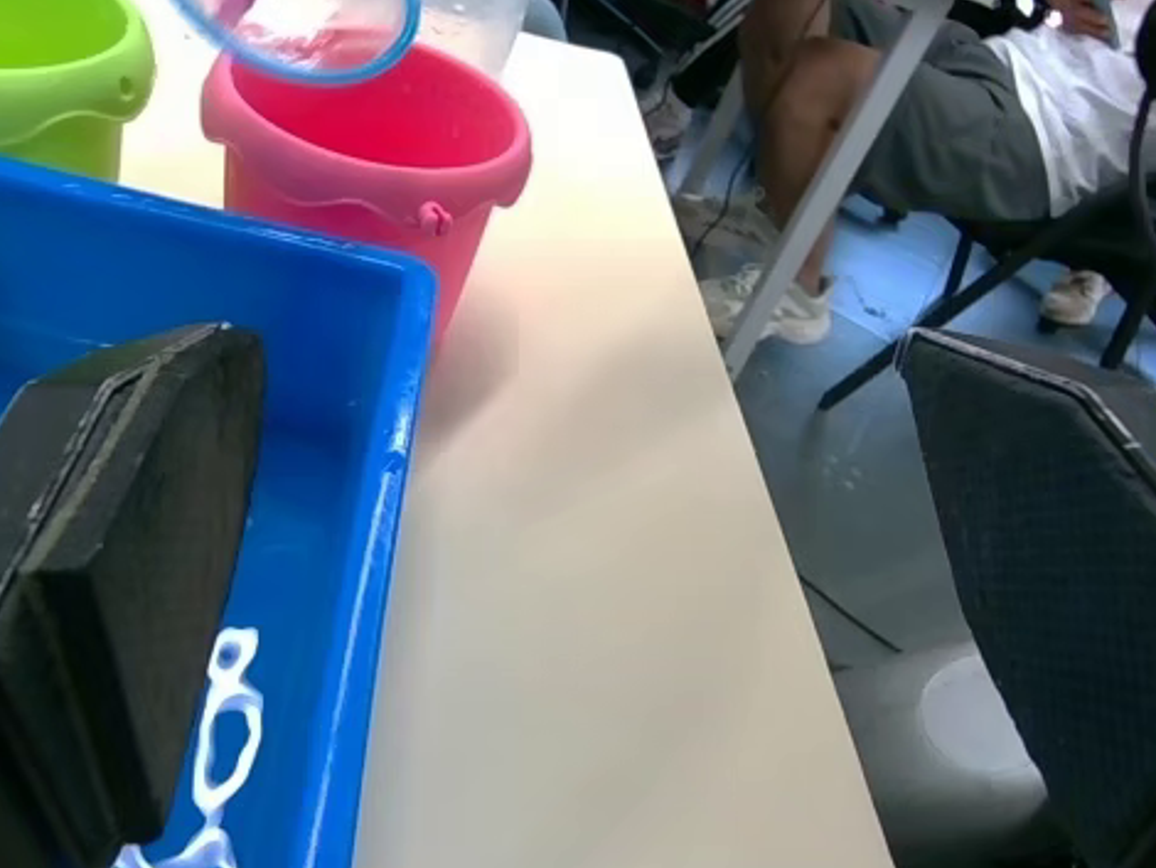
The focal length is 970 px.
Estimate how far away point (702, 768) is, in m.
0.276
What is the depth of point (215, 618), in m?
0.083
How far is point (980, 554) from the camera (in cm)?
8.5
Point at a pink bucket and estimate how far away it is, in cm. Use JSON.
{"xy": [429, 180], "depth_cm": 28.5}
